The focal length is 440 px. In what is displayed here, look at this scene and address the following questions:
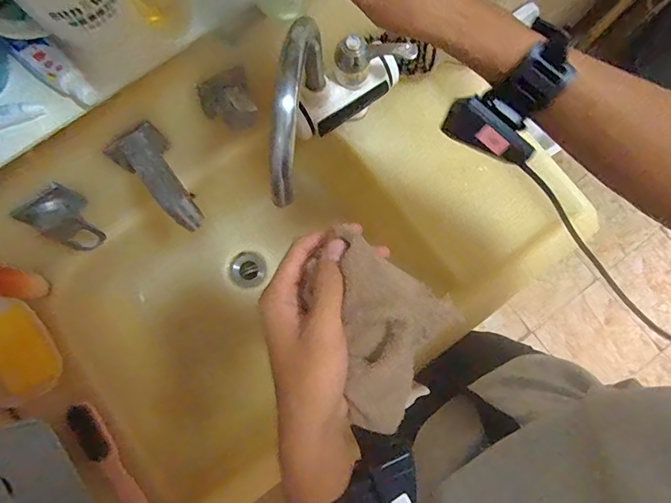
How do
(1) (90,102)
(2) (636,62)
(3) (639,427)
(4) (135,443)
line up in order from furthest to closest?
(2) (636,62) → (4) (135,443) → (1) (90,102) → (3) (639,427)

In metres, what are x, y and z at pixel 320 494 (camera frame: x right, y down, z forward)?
(-0.010, 0.160, 0.287)

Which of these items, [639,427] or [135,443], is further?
[135,443]

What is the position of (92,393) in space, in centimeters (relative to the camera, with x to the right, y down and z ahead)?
(-32.6, 19.1, 59.4)

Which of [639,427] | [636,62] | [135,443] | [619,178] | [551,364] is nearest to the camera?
[639,427]

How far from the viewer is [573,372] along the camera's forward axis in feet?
1.57

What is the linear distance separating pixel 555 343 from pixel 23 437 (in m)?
1.36

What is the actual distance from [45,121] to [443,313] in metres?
0.36

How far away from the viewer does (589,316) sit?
140.1cm

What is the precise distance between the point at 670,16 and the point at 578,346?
961 millimetres

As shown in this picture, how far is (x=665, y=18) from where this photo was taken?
1.21 m

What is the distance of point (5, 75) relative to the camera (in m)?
0.38

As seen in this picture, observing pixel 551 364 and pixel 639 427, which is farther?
pixel 551 364

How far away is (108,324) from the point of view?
2.161 feet

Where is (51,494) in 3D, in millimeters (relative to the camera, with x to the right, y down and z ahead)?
(-299, 257, 467)

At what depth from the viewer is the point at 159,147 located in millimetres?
554

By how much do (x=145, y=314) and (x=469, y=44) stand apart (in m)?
0.62

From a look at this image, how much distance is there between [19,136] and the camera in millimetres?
379

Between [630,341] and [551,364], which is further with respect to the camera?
[630,341]

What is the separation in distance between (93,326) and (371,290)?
1.735ft

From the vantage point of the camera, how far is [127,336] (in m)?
0.67

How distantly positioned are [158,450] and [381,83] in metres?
0.60

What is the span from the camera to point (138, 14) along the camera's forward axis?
361 millimetres
